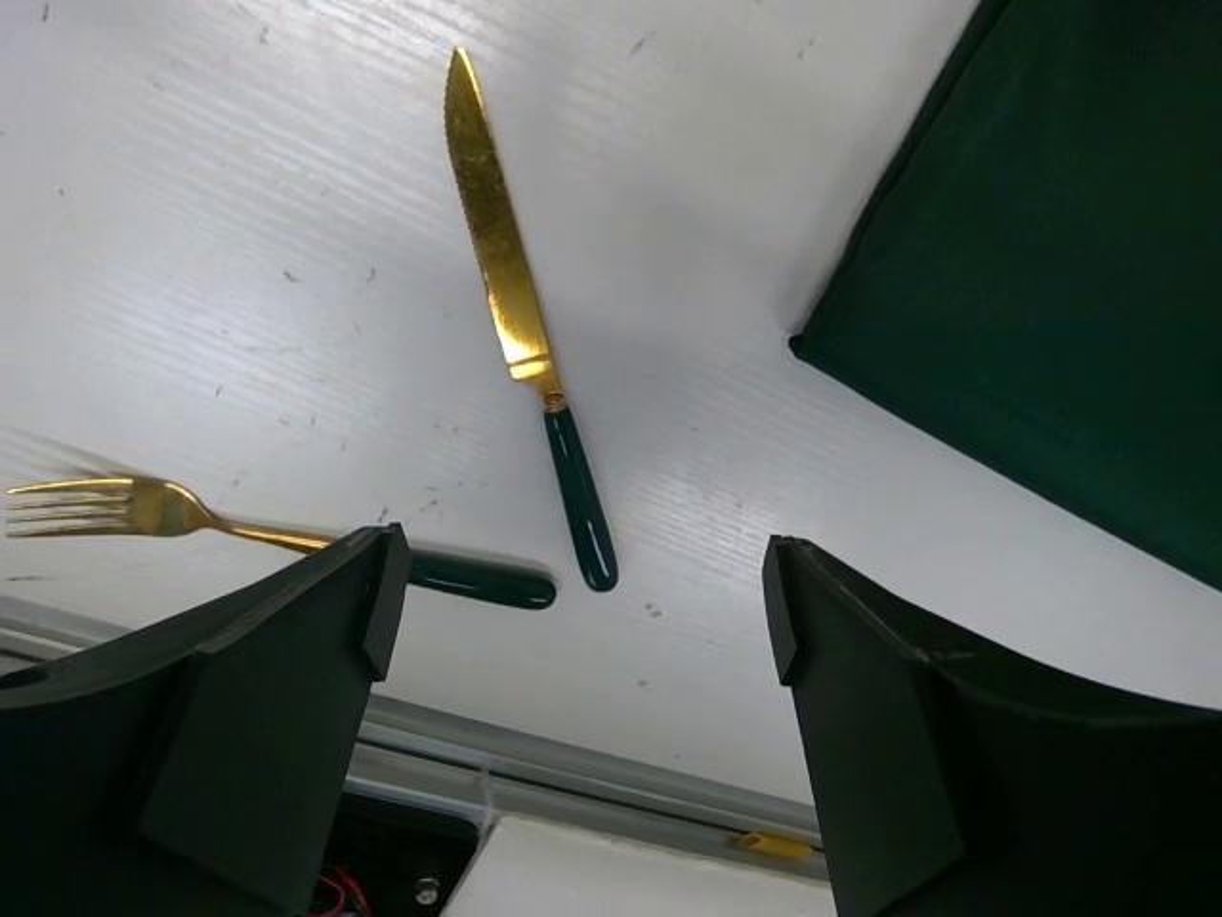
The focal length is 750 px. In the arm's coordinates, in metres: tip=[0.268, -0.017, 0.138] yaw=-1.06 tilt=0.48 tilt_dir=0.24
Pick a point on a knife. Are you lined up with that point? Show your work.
Knife: pixel (468, 134)
Spot straight below the gripper: (547, 365)
Offset right in the image ~ -0.022 m
Offset up in the image ~ 0.075 m
Image right, in the arm's axes = (cos(yaw), sin(yaw)) = (cos(-1.06), sin(-1.06)) = (0.489, -0.872)
Image up, in the arm's axes = (-sin(yaw), cos(yaw)) = (0.872, 0.489)
Move = offset right * image right + offset up * image up = -0.022 * (0.489, -0.872) + 0.075 * (0.872, 0.489) = (0.055, 0.056) m
Target = tip + move = (0.268, -0.017) + (0.055, 0.056) = (0.323, 0.039) m
Distance to move = sqrt(0.055**2 + 0.056**2) = 0.078 m
Lined up (within 0.02 m)? 0.078 >= 0.02, so no
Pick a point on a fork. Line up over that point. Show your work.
Fork: pixel (134, 505)
Spot straight below the gripper: (547, 365)
Offset right in the image ~ -0.151 m
Offset up in the image ~ -0.047 m
Image right, in the arm's axes = (cos(yaw), sin(yaw)) = (cos(-1.06), sin(-1.06)) = (0.489, -0.872)
Image up, in the arm's axes = (-sin(yaw), cos(yaw)) = (0.872, 0.489)
Move = offset right * image right + offset up * image up = -0.151 * (0.489, -0.872) + (-0.047) * (0.872, 0.489) = (-0.115, 0.109) m
Target = tip + move = (0.268, -0.017) + (-0.115, 0.109) = (0.153, 0.092) m
Distance to move = sqrt((-0.115)**2 + 0.109**2) = 0.158 m
Lined up before moving (within 0.02 m)? 0.158 >= 0.02, so no
